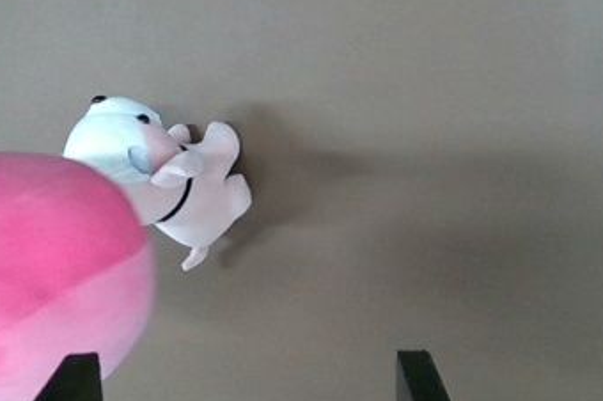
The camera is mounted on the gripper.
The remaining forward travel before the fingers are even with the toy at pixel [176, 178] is 0.397 meters.
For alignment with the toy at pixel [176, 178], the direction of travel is left.
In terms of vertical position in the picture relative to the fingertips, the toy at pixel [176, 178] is further up.
